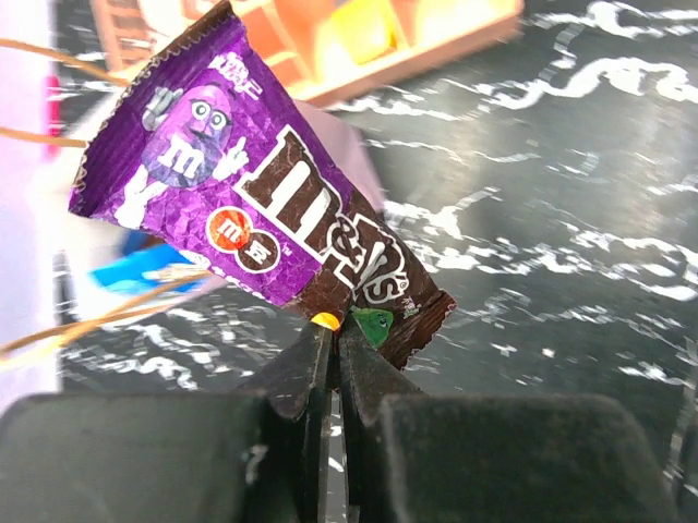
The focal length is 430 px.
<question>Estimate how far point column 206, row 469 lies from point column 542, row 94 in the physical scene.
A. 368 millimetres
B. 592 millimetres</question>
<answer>A</answer>
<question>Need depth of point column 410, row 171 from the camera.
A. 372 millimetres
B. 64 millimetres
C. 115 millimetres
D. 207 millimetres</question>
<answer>A</answer>
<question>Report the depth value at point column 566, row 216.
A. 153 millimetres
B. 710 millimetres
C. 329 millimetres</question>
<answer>C</answer>
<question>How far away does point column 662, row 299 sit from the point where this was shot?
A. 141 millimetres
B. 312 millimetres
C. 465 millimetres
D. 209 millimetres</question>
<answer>B</answer>
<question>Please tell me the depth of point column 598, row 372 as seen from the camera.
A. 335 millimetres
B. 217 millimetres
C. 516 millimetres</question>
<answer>A</answer>
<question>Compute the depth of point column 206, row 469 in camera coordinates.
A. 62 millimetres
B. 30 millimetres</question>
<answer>B</answer>
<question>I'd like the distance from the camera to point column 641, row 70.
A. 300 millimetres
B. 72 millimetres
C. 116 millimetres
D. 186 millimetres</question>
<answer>A</answer>
